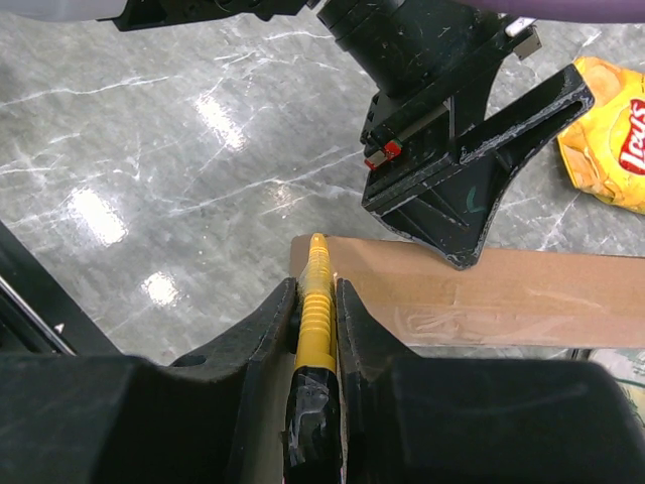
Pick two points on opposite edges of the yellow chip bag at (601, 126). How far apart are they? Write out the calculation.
Actual size ≈ 15.8 cm
Endpoints: (601, 59), (601, 199)
Size in the image = 199 − 59 = 140 px
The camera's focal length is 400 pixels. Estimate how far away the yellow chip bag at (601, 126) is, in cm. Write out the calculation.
Depth = focal length × actual size / size in the image = 400 × 15.8 / 140 = 45.1 cm
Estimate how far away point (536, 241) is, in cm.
45.7
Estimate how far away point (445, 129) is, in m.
0.177
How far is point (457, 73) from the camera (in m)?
0.169
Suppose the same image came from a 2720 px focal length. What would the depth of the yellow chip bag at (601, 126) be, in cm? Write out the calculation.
Depth = focal length × actual size / size in the image = 2720 × 15.8 / 140 = 307.0 cm
